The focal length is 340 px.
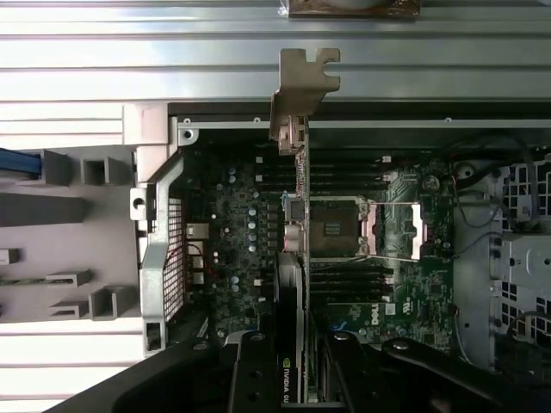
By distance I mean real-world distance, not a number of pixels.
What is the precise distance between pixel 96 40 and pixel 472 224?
19.83 inches

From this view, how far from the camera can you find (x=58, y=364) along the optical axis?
0.411m

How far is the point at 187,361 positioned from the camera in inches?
3.60

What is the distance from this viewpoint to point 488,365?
40.7cm

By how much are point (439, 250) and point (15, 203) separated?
1.414 feet

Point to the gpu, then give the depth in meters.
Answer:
(293,258), 0.158 meters

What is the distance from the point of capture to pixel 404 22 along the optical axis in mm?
410

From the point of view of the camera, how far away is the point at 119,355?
410mm

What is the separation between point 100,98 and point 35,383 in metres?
0.358

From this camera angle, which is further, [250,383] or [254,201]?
[254,201]

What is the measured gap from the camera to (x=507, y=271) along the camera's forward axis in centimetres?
31.6

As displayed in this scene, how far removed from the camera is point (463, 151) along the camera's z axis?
37.6 centimetres

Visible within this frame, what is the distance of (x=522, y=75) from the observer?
0.407m

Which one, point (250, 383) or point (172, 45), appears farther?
point (172, 45)

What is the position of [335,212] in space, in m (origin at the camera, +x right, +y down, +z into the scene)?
(0.070, 0.003, 0.390)

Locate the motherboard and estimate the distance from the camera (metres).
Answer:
[232,241], 0.390 metres

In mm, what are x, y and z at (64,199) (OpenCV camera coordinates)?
(-231, -13, 368)

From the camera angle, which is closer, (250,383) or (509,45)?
(250,383)

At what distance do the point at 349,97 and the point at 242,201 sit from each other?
0.592ft
